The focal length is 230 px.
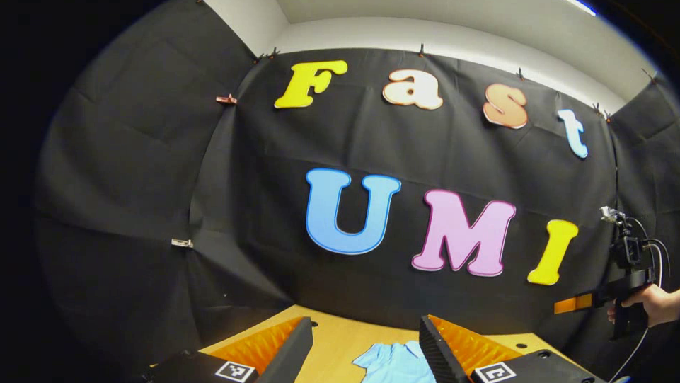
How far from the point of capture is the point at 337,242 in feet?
2.568

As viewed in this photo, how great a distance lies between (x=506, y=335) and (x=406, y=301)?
534mm

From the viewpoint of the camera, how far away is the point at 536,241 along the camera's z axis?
1.945 ft

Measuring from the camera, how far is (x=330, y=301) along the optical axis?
0.827 metres

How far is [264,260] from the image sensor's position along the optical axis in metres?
0.872

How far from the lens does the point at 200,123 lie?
0.830 meters

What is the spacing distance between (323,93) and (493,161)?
2.450ft

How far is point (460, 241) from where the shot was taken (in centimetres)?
67.8

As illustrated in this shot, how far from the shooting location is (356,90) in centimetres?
87.8

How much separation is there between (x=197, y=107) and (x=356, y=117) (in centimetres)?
70.3

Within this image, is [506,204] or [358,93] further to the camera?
[358,93]

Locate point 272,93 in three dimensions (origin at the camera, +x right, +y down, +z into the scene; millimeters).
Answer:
(-329, -528, 953)

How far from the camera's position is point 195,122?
80.1 cm

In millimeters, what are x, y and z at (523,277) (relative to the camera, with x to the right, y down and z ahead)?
(685, 353, 592)

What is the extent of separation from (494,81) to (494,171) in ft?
1.718

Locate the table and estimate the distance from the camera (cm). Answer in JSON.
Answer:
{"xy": [327, 382], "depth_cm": 35.1}

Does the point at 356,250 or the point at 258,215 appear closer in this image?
the point at 356,250
